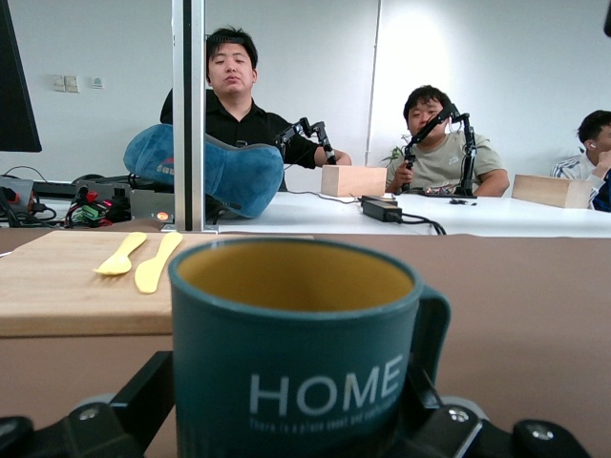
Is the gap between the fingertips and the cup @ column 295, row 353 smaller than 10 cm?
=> Yes.
